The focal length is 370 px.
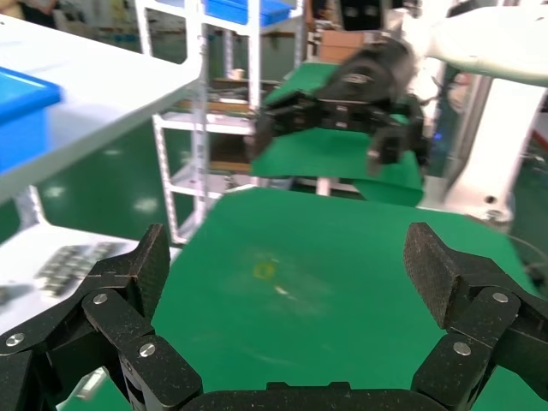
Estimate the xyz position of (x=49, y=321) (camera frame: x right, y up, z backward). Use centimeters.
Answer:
(-6.0, -3.1, -9.6)

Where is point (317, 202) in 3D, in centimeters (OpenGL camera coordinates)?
(9.5, 0.6, -83.1)

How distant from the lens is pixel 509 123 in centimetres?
168.2

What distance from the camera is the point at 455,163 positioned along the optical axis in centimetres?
190.4

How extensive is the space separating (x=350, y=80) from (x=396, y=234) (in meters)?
0.459

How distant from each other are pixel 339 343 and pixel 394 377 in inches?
3.09

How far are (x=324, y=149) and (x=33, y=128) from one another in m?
1.165

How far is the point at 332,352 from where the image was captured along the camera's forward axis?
0.495 meters

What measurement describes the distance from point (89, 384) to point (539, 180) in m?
3.584

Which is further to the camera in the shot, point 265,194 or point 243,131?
point 243,131

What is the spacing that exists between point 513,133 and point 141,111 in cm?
174.1

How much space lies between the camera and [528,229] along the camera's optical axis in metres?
2.428

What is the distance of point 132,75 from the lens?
0.589 m

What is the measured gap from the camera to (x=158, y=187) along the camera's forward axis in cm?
260.0

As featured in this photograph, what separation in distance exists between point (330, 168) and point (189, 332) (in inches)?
40.50

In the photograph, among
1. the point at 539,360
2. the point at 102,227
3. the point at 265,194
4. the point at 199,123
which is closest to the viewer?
the point at 539,360

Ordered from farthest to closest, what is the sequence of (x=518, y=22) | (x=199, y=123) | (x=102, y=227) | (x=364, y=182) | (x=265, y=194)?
(x=102, y=227) → (x=364, y=182) → (x=265, y=194) → (x=199, y=123) → (x=518, y=22)

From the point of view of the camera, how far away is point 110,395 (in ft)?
1.380

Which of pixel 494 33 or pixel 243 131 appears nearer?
pixel 494 33

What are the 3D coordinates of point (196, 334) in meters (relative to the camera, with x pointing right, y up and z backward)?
(-0.107, -0.178, -0.506)

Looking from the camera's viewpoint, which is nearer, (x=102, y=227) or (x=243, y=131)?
(x=243, y=131)

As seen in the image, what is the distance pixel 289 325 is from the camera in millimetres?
532

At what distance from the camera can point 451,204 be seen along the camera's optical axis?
1.922 m
